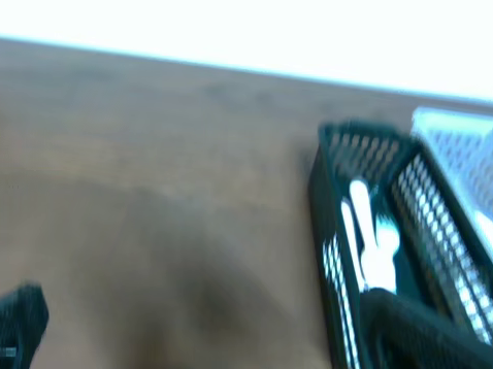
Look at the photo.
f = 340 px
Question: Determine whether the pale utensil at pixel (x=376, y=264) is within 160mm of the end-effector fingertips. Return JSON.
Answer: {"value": false}

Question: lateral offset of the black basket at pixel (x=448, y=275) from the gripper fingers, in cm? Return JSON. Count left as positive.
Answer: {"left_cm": -23.8}

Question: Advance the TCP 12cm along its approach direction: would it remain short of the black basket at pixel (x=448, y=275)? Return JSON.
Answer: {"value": true}

